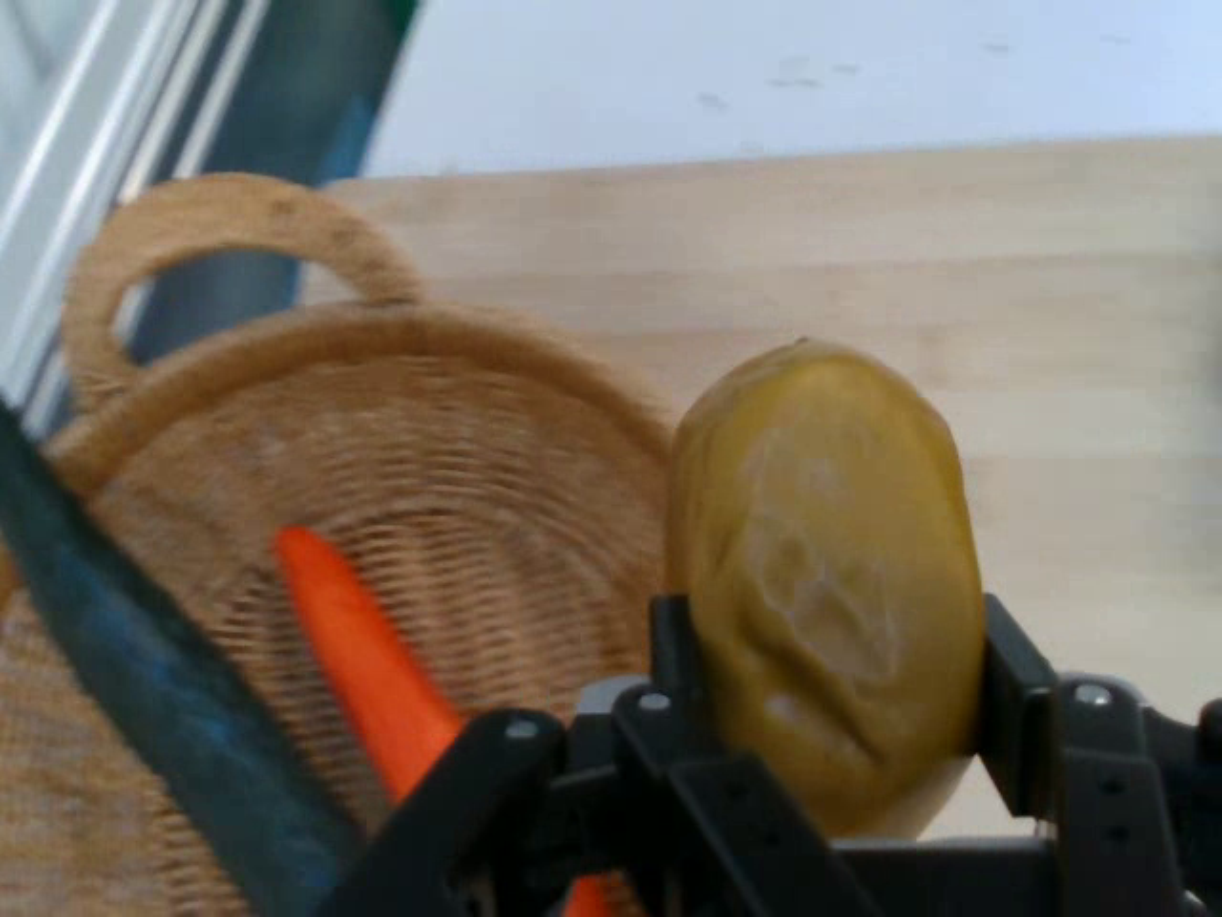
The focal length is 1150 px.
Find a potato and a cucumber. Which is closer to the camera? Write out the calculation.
Potato: at (825, 574), depth ≈ 16.0 cm
Cucumber: at (163, 698), depth ≈ 32.1 cm
Compare the depths: 16.0 < 32.1
Closer: potato
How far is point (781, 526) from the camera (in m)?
0.163
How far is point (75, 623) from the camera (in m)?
0.326
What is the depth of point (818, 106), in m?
0.465
